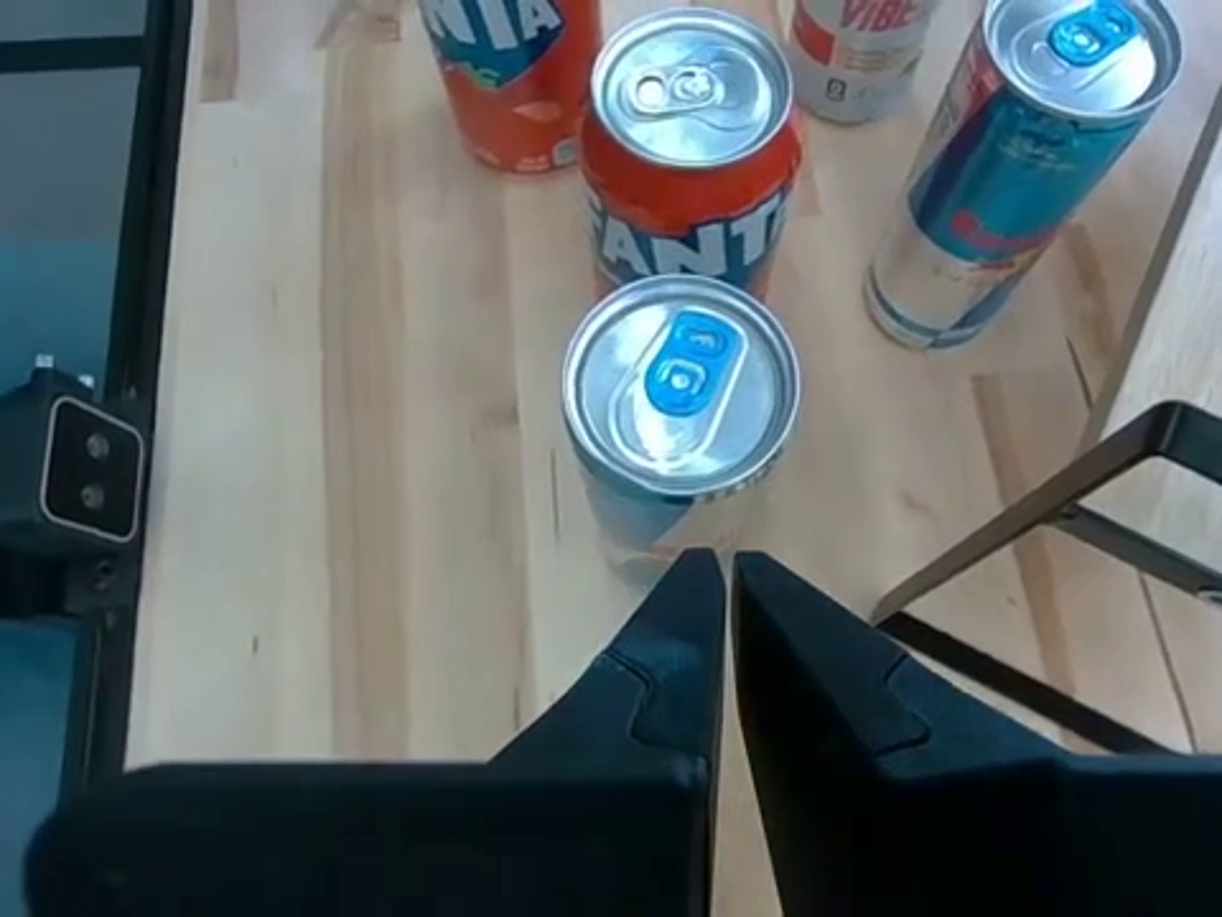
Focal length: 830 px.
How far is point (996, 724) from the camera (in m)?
0.06
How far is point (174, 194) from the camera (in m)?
0.35
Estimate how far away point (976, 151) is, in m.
0.23
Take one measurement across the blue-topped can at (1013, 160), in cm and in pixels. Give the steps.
Real size ≈ 4.8 cm
Edges: (939, 108), (1077, 205)
Size in pixels = √((1077 - 939)² + (205 - 108)²) = 169 px
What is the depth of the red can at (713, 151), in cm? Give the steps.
Real size ≈ 6.0 cm
Edges: (581, 150), (800, 153)
Size in pixels = √((800 - 581)² + (153 - 150)²) = 219 px
Depth = focal length × real size / size in pixels = 830 × 6.0 / 219 = 22.7 cm
